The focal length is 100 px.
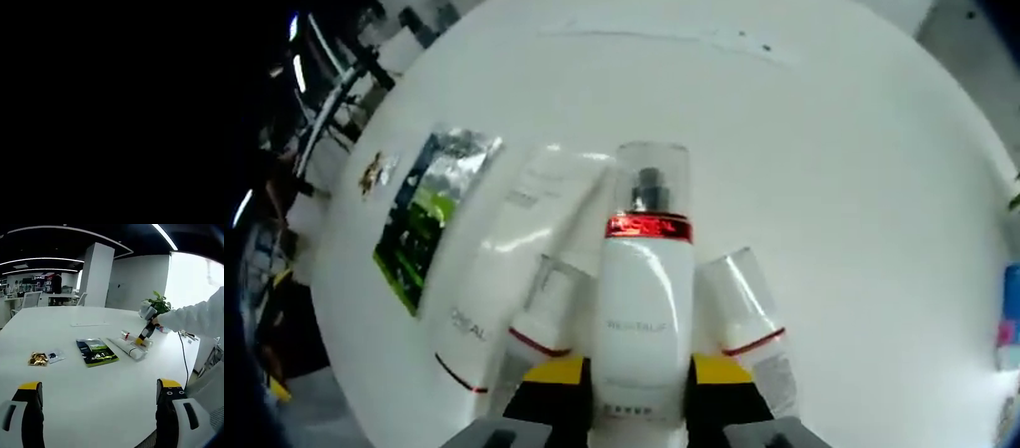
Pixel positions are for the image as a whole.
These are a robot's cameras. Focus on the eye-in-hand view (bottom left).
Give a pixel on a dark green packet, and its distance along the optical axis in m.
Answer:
(97,353), 0.350 m

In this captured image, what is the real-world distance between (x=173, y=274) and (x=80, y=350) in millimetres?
2921

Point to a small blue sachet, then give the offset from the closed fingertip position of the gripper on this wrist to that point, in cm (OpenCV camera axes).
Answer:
[54,356], offset (-16.8, 1.7, 15.4)

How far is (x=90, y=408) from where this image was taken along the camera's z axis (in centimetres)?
16.7

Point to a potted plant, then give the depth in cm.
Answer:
(161, 304), 91.8 cm

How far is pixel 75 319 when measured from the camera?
0.625 meters

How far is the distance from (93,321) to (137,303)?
2.684 metres

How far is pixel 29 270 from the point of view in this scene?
3.147m

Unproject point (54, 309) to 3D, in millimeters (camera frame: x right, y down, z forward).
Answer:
(-511, -238, 764)

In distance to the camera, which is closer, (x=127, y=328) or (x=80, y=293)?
(x=127, y=328)

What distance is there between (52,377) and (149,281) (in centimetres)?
316.9

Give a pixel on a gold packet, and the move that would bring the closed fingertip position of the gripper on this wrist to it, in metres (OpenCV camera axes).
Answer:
(37, 359), offset (-0.210, 0.025, 0.113)

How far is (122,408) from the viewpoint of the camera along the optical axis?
0.182 metres

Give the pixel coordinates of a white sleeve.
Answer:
(203,319)

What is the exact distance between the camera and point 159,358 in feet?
1.358

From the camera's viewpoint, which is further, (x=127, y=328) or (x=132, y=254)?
(x=132, y=254)

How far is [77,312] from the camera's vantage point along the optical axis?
80.6 centimetres

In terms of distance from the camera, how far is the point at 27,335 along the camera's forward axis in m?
0.330

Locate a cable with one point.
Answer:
(184,359)

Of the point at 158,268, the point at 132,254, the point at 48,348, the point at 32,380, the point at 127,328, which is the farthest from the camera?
the point at 132,254

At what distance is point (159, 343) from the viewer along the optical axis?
0.573 m

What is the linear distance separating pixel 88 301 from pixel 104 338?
2.805m

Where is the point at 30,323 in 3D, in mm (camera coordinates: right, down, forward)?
(-480, -79, 442)
